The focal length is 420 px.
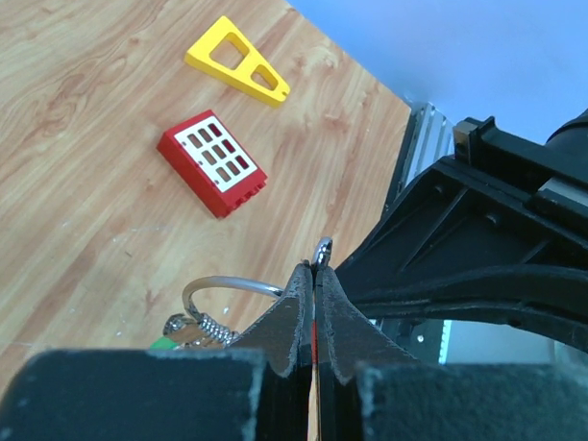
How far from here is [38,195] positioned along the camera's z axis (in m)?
0.363

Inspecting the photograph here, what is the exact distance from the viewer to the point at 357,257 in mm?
190

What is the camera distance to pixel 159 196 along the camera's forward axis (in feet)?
1.370

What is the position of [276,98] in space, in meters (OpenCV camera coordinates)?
(-0.022, -0.156, 0.534)

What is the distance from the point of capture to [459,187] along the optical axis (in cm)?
17.6

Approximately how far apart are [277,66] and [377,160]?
19.5 centimetres

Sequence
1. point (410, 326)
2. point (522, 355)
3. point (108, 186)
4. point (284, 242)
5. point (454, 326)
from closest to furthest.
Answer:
point (108, 186) → point (284, 242) → point (410, 326) → point (454, 326) → point (522, 355)

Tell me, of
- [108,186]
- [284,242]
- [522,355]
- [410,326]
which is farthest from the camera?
[522,355]

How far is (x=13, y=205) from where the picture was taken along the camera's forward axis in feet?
1.150

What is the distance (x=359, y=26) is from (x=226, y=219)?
44.7 centimetres

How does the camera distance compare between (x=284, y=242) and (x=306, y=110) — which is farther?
(x=306, y=110)

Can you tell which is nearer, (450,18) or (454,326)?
(454,326)

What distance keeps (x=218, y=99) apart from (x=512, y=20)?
45.8 cm

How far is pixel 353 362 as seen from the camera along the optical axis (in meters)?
0.072

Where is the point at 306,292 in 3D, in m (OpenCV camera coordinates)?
(0.004, 0.020, 0.117)

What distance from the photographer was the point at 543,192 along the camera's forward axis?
148 millimetres

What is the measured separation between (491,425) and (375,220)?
54.2 cm

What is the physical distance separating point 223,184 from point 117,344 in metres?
0.172

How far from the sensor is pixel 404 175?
646 millimetres

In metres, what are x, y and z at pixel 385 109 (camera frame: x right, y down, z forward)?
(0.151, -0.183, 0.676)

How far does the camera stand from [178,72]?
1.601 ft

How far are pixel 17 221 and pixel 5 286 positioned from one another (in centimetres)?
5.4

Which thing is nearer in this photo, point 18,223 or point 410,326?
point 18,223
